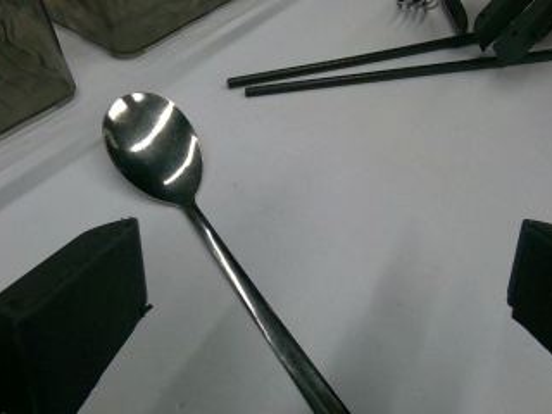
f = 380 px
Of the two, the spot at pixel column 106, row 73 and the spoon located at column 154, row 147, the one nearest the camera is the spoon located at column 154, row 147.
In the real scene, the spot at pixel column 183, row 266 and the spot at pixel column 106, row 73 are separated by 12.2 cm, point to point.
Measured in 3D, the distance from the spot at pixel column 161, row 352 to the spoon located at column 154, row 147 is 7.9 cm.
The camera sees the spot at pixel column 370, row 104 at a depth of 20.5 cm.
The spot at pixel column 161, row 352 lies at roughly 12.1 cm from the camera.
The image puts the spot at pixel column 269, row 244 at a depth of 14.8 cm.
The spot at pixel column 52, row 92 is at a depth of 17.5 cm.
